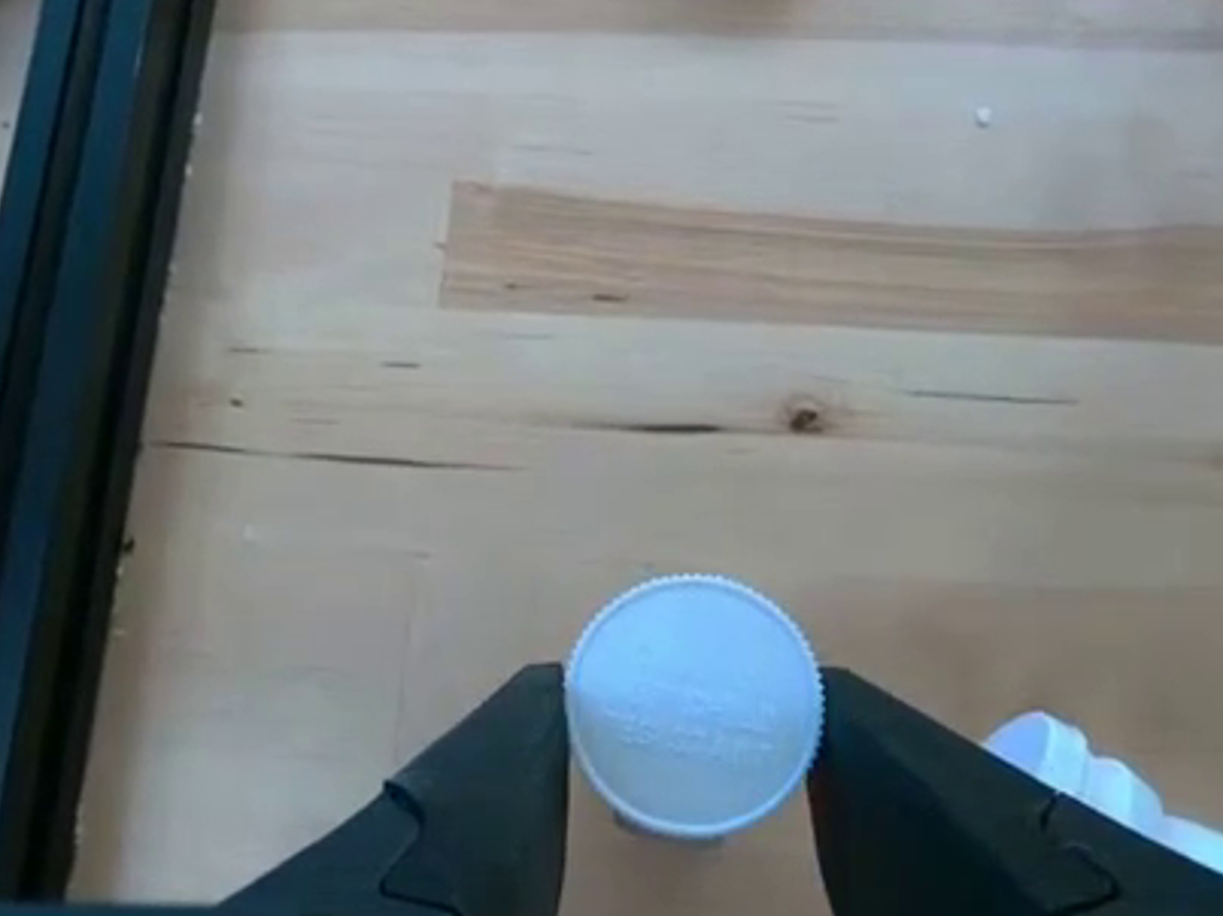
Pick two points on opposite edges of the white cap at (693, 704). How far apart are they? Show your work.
Actual size ~ 2.6 cm
Endpoints: (693, 577), (693, 838)
Size in pixels = 838 - 577 = 261 px
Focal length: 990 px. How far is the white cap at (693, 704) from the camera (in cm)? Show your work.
Distance = focal length * actual size / size in pixels = 990 * 2.6 / 261 = 9.9 cm
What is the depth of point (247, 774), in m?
0.159
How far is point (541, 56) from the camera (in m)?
0.184
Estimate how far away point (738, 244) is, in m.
0.175
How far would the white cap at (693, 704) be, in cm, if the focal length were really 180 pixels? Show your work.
Distance = focal length * actual size / size in pixels = 180 * 2.6 / 261 = 1.8 cm
